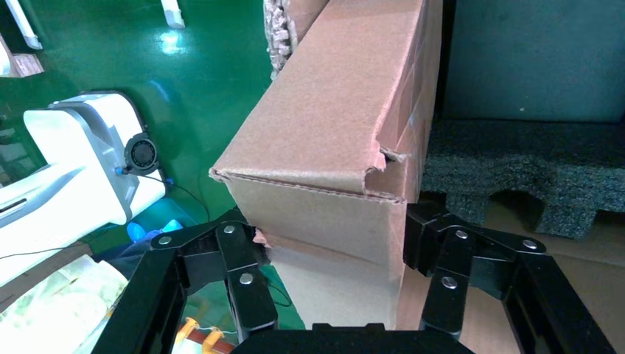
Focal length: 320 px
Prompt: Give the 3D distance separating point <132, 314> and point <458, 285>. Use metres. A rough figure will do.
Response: 0.09 metres

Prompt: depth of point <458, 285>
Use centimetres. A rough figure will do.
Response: 9 centimetres

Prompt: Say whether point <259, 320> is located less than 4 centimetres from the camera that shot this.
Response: No

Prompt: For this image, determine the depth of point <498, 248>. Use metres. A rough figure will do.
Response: 0.12 metres

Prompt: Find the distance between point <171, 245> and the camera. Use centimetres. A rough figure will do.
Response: 11 centimetres

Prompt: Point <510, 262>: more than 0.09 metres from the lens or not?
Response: Yes

